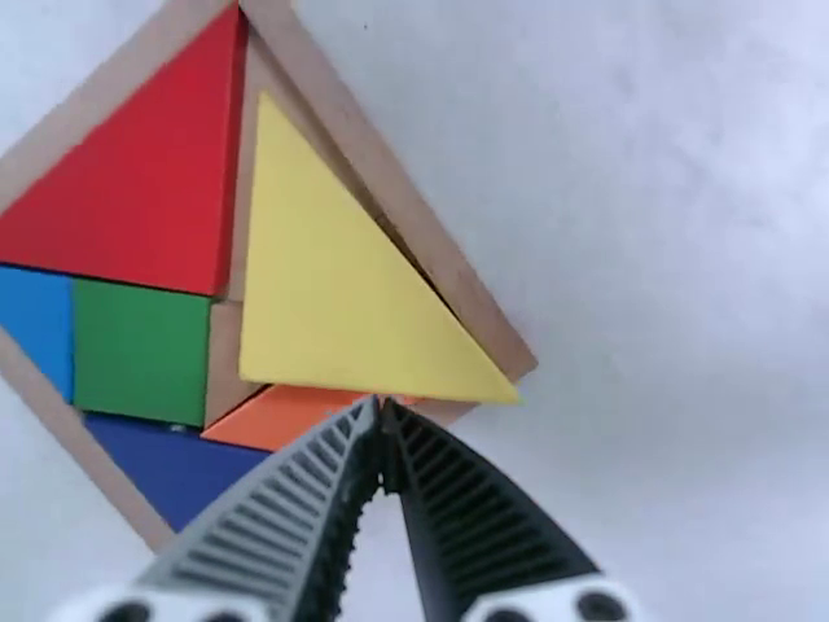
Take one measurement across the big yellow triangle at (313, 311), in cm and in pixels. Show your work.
True span ≈ 5.2 cm
Edges: (240, 374), (393, 244)
Span in the image = √((393 − 240)² + (374 − 244)²) = 201 px
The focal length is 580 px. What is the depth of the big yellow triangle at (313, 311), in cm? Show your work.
Distance = focal length × true span / span in the image = 580 × 5.2 / 201 = 15.0 cm
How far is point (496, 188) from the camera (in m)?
0.145
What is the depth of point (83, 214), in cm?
14.7
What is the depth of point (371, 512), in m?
0.166
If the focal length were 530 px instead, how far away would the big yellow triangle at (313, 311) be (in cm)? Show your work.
Distance = focal length × true span / span in the image = 530 × 5.2 / 201 = 13.7 cm
